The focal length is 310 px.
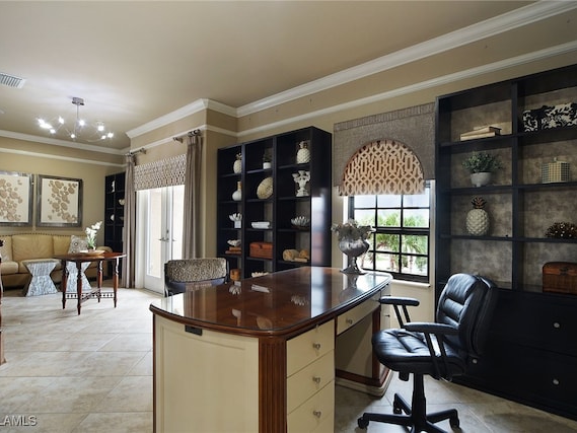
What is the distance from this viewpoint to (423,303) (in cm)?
302

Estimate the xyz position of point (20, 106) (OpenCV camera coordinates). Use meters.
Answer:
(-4.04, -1.65, 4.77)

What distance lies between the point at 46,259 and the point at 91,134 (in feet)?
8.31

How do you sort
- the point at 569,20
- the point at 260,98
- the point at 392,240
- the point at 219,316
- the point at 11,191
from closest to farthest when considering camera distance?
the point at 219,316
the point at 569,20
the point at 392,240
the point at 260,98
the point at 11,191

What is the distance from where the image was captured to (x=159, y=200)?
579 cm

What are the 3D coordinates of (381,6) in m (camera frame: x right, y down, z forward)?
(0.75, -1.68, 2.51)

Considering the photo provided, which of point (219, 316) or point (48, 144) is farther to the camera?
point (48, 144)

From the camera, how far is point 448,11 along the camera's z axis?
2547 mm

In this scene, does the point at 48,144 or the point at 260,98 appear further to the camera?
the point at 48,144

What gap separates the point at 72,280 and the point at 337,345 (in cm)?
532

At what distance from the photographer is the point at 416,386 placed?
75.0 inches

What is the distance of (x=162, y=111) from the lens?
4.99 m

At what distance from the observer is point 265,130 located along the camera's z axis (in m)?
4.52

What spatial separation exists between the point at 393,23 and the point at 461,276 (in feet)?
7.17

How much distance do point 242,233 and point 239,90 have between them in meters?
1.91

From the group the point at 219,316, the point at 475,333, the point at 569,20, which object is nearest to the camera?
the point at 219,316

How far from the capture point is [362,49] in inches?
123

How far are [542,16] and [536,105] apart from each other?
69 centimetres

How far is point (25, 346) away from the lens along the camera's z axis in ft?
10.5

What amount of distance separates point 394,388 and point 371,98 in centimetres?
283

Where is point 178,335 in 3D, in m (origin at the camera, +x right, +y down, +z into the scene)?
(-0.50, 0.54, 1.42)

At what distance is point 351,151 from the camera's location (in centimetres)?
359

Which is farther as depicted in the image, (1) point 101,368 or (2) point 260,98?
(2) point 260,98
